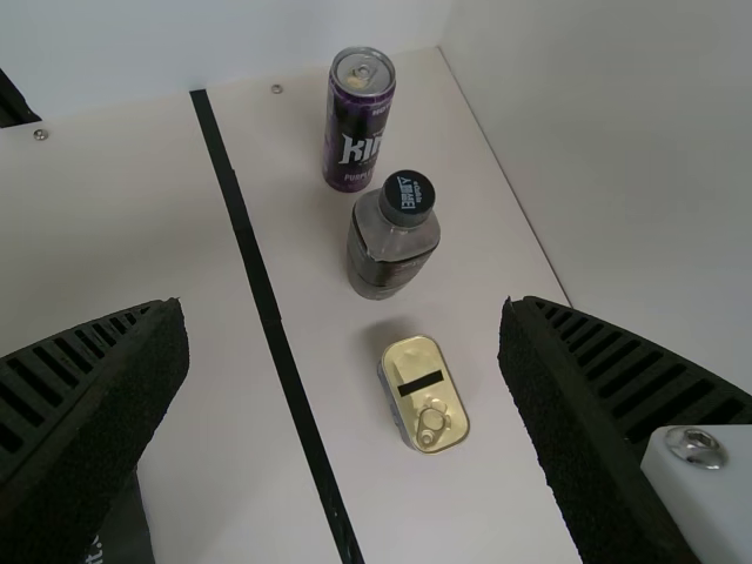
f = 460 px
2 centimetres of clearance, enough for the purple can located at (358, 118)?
no
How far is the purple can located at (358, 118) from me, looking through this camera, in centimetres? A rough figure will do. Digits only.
40
